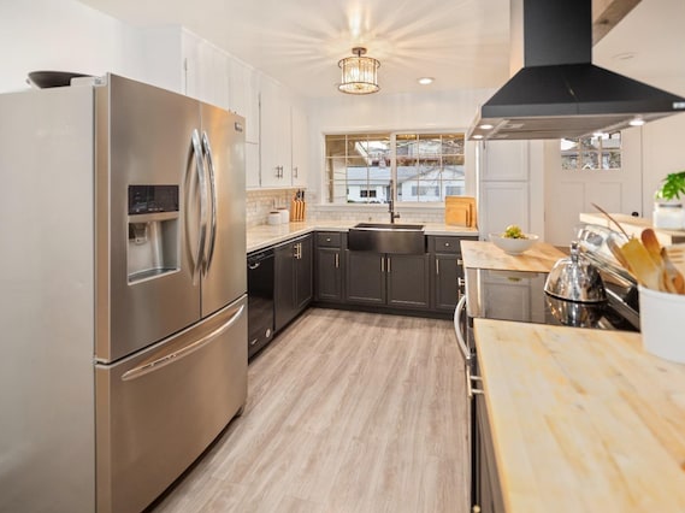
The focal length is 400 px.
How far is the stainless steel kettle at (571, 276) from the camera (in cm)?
157.2
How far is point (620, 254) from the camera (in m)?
1.065
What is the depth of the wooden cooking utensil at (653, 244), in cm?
98.4
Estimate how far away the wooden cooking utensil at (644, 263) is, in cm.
99.7
